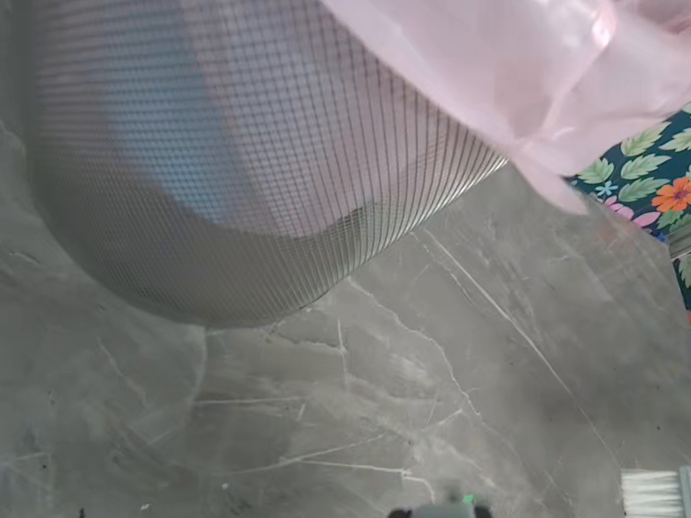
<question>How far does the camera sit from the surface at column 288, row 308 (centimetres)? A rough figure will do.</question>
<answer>about 34 centimeters</answer>
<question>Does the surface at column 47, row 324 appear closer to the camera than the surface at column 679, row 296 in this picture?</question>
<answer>yes</answer>
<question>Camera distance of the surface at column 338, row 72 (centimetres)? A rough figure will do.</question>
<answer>about 14 centimeters</answer>
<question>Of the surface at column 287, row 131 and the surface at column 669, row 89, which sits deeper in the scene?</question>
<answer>the surface at column 287, row 131</answer>
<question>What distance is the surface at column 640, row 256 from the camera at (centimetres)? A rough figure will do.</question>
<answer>about 68 centimeters</answer>
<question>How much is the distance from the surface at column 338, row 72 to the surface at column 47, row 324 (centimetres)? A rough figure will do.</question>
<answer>about 23 centimeters</answer>
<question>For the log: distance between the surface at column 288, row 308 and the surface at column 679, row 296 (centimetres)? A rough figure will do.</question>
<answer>about 69 centimeters</answer>
